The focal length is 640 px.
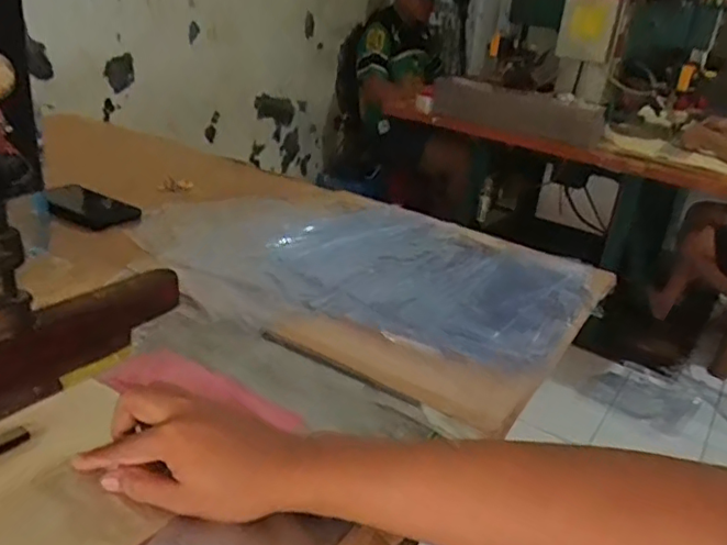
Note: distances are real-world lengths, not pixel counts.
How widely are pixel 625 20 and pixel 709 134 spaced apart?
56.5cm

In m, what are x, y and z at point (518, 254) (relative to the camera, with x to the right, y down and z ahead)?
(0.225, -0.026, 0.927)

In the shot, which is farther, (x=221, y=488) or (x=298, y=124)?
(x=298, y=124)

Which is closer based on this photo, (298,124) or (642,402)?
(642,402)

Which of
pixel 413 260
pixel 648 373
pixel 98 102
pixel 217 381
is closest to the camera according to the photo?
pixel 217 381

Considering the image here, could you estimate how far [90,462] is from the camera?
0.458 metres

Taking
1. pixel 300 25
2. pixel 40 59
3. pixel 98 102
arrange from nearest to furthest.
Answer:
1. pixel 40 59
2. pixel 98 102
3. pixel 300 25

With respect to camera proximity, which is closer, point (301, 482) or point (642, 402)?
point (301, 482)

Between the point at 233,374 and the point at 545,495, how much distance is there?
323mm

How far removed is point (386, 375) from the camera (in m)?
0.611

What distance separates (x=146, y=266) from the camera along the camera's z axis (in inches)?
30.26

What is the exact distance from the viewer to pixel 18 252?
0.378 m

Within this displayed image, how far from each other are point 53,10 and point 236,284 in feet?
4.875

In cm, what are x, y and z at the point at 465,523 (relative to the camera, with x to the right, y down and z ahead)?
(6.2, 15.3, 39.0)

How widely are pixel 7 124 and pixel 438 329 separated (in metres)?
0.468

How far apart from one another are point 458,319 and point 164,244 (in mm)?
396

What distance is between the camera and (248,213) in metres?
1.014

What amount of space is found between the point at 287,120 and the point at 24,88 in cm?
211.9

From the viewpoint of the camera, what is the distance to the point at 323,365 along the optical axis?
622 millimetres

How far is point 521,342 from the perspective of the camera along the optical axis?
69.0cm

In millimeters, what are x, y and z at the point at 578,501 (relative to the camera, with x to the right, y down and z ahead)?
(122, 131, 366)

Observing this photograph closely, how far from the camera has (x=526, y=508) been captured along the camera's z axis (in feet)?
1.229

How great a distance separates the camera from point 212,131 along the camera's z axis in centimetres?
243.3
